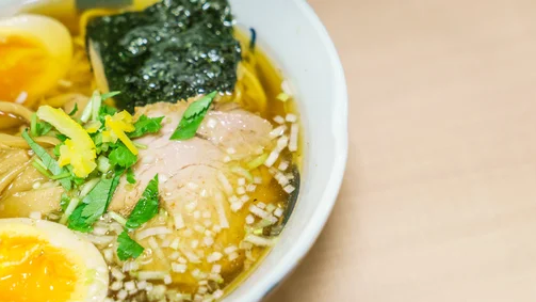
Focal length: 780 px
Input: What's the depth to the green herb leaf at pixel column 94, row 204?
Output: 29 cm
